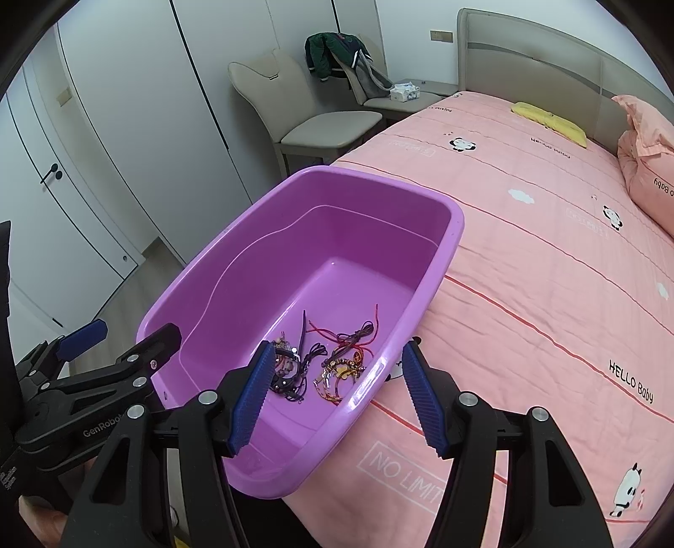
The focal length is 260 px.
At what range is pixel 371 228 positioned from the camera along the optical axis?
1.256ft

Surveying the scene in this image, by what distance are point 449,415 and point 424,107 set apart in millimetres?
1413

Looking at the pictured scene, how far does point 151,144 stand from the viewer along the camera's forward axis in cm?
78.0

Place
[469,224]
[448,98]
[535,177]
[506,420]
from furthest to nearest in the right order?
[448,98] > [535,177] > [469,224] > [506,420]

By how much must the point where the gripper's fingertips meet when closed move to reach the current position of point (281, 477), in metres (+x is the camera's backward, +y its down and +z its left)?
(-0.009, 0.093, 0.040)

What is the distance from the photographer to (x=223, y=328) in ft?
1.133

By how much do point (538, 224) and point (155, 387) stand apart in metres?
0.760

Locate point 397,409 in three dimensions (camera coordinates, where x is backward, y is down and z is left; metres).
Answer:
(-0.319, 0.166, -0.080)

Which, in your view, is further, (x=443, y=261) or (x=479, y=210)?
(x=479, y=210)

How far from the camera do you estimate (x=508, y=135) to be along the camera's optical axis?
2.494ft

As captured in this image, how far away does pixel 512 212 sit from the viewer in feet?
1.659

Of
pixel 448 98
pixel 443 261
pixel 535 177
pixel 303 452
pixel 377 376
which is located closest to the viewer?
pixel 303 452

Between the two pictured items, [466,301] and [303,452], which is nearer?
[303,452]

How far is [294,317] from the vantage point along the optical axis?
42.9cm

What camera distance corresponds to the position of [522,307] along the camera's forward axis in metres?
0.371

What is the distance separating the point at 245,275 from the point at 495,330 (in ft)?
1.289

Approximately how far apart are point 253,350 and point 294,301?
0.367 feet

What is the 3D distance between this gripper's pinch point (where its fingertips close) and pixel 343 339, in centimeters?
26.1

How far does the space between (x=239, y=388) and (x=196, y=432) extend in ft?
0.091

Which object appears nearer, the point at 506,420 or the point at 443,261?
the point at 506,420

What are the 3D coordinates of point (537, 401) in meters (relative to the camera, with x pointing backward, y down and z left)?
(-0.275, 0.172, -0.299)

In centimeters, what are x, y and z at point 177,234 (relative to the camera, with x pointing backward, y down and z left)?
(-112.4, -27.5, 82.9)

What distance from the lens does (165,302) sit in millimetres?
255

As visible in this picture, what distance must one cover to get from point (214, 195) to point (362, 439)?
51.51 inches

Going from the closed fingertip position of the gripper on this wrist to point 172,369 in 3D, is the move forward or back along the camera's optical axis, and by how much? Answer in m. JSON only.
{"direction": "forward", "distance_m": 0.110}

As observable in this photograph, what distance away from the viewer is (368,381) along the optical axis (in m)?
0.174

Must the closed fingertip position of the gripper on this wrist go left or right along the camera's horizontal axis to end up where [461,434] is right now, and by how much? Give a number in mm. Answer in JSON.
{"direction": "right", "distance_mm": 37}
